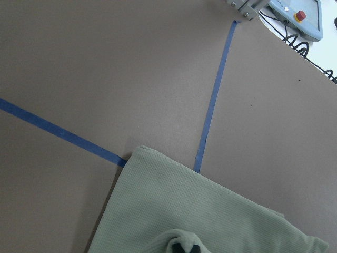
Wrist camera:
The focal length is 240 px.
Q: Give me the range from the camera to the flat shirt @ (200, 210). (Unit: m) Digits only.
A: 0.303
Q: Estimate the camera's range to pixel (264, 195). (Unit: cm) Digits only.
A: 36.0
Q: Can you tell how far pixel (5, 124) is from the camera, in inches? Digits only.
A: 9.3
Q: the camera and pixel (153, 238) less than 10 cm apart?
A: Nope
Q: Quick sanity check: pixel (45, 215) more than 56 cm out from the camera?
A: Nope
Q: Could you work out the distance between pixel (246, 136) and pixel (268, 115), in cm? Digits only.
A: 7.9
